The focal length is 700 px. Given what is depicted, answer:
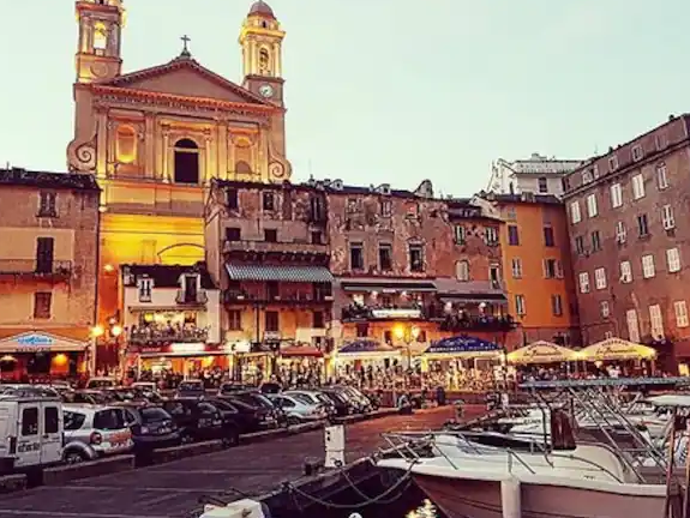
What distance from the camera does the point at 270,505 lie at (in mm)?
12274

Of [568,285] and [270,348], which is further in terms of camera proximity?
[568,285]

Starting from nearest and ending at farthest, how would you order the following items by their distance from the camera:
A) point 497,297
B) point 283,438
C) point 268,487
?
point 268,487 < point 283,438 < point 497,297

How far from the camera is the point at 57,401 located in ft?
55.2

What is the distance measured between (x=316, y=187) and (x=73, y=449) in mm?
38175

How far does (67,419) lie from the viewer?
18574mm

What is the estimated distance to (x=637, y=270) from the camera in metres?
50.6

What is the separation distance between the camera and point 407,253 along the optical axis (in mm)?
55289

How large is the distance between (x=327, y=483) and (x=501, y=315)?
43.3 metres

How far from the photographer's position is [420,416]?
31.3 m

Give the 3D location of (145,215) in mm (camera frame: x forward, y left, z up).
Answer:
(57889, 16543, 3644)

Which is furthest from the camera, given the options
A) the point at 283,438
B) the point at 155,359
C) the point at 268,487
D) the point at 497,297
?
the point at 497,297

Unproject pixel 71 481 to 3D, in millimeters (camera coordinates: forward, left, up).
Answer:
(15676, 6103, -4962)

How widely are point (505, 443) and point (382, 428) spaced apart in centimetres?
965

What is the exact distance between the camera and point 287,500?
12.7m

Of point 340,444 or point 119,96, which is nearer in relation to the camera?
point 340,444

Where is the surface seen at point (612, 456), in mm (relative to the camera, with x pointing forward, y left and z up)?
(12198, -4645, -3424)

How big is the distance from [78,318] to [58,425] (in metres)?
31.8

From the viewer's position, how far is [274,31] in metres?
70.6

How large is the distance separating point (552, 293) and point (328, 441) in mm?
47302

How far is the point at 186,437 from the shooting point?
75.5 feet

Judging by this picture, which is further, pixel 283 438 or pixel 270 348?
pixel 270 348

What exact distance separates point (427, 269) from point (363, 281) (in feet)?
19.4
